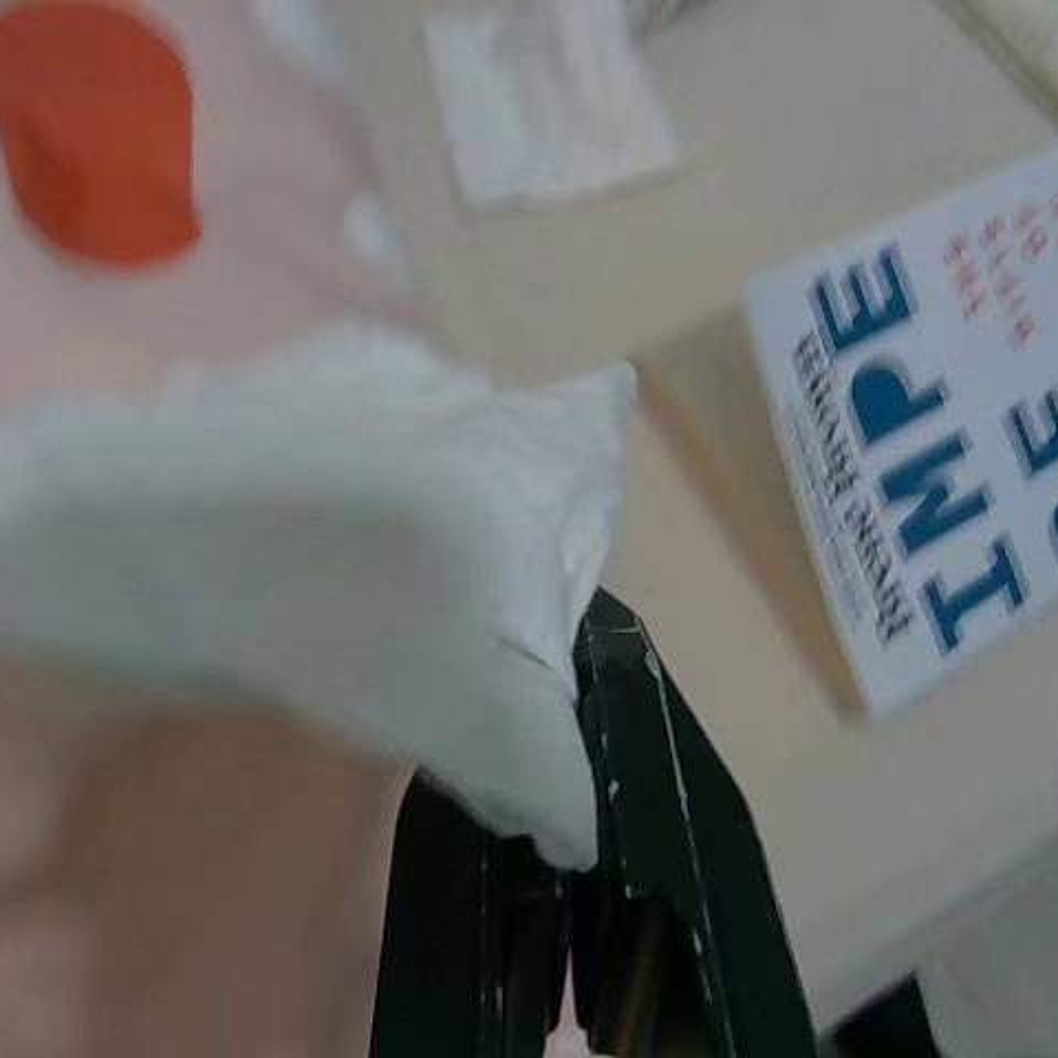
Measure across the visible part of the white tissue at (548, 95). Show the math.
True span ≈ 8.4 cm
Edges: (446, 118), (646, 74)
Span in the image = √((646 − 446)² + (118 − 74)²) = 205 px
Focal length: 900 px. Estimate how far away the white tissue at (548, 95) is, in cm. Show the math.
Distance from the camera = focal length × true span ÷ span in the image = 900 × 8.4 ÷ 205 = 36.9 cm
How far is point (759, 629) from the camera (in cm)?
29.8
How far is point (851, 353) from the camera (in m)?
0.285
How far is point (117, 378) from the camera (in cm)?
17.3
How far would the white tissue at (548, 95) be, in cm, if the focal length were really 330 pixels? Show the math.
Distance from the camera = focal length × true span ÷ span in the image = 330 × 8.4 ÷ 205 = 13.5 cm
